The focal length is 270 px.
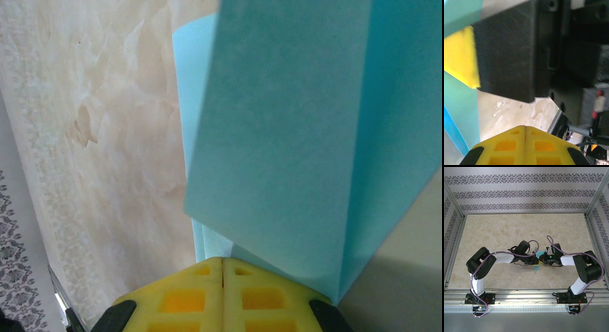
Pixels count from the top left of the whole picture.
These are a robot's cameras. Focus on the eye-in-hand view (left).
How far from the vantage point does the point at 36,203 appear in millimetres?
529

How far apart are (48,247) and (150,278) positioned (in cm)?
50.9

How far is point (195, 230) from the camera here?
10.4cm

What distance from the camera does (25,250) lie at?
2.080 ft

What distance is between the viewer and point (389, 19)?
47mm

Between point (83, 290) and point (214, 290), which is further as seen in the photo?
point (83, 290)

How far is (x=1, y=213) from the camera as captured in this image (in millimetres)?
604

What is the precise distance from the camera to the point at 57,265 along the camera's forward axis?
50.6cm

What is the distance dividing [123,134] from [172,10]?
2.74 inches

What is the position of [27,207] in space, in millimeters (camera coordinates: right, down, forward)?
(-455, 91, 633)

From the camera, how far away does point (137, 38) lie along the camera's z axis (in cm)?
10.6

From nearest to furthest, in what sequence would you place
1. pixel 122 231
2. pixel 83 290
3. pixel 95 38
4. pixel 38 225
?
pixel 95 38
pixel 122 231
pixel 83 290
pixel 38 225

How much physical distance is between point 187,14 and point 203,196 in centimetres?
5.8

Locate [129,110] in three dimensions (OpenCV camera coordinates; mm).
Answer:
(-42, -27, 126)

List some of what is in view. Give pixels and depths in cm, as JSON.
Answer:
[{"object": "turquoise paper", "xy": [290, 137], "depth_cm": 6.6}]

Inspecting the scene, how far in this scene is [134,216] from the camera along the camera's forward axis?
15.3 cm

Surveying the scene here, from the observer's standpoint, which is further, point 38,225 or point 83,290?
point 38,225
